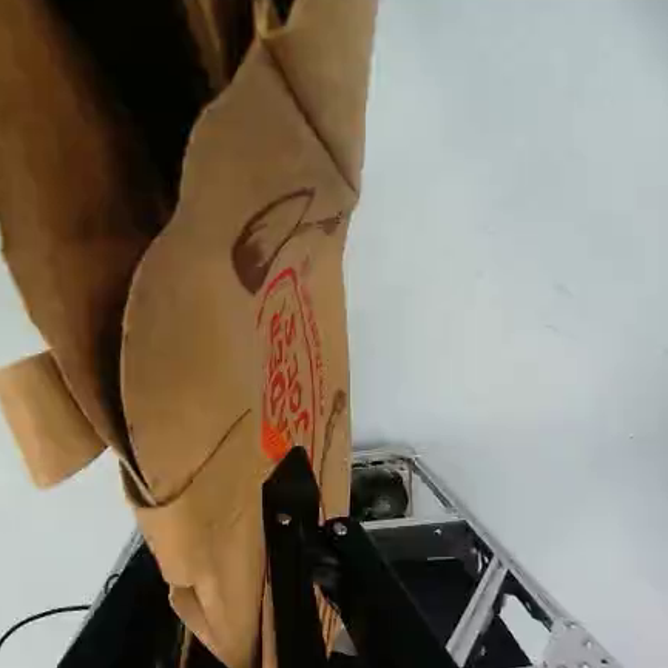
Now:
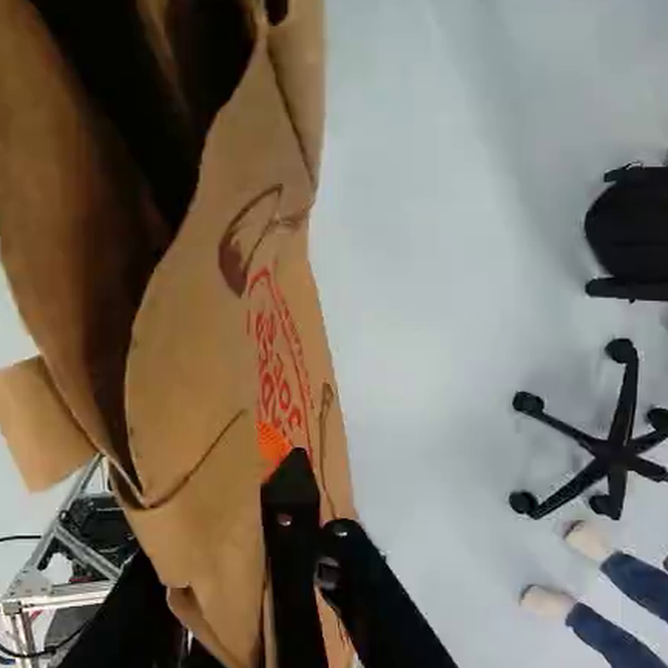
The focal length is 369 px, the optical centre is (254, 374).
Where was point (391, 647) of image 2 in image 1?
on the gripper
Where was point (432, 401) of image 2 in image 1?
[600, 392]
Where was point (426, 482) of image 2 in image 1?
[597, 503]
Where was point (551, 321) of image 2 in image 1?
out of view
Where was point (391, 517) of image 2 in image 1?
[547, 552]
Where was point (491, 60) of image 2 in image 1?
out of view
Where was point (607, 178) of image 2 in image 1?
out of view
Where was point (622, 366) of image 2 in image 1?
out of view
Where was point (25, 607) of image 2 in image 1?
out of view
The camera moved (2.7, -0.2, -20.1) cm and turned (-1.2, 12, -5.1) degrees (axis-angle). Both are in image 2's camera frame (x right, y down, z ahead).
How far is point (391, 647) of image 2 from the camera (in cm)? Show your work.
Match in image 1: it moves with the camera, so can't triangulate
Depth by eye ≈ 9.0 cm
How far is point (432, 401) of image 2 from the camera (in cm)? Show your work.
Match in image 1: (600, 392)
Lens distortion: too large to triangulate
Depth by eye ≈ 118.0 cm
